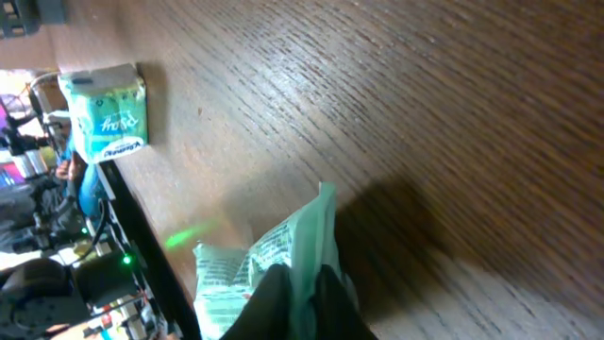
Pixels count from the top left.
measured depth of point (83, 276) (inches): 14.6
depth reading for point (277, 282) (inches): 3.1
depth reading for point (124, 230) (inches): 16.3
nearer item, point (407, 267) vs point (554, 132): point (554, 132)
point (64, 158) camera depth (inches): 66.4
camera-to-point (504, 68) distance (inches): 2.4
true distance point (124, 230) to point (407, 267) (inches): 16.7
